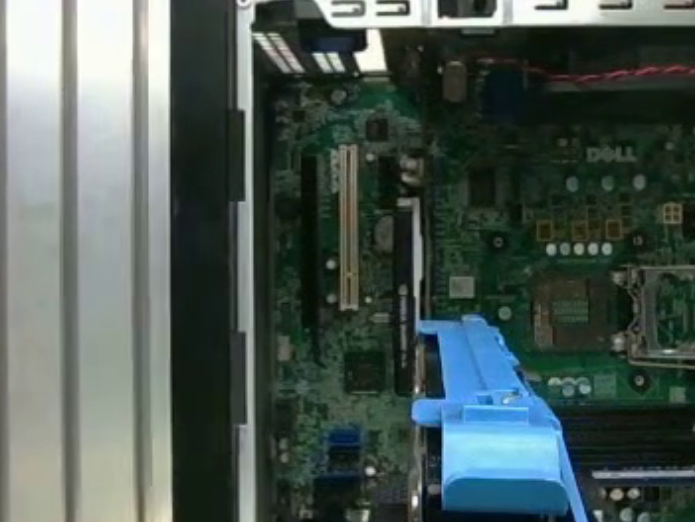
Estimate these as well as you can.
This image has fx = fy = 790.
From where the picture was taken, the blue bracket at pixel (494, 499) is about 116 millimeters away.
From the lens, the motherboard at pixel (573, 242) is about 406 millimeters away.
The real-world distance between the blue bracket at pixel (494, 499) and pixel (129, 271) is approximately 365 millimeters.
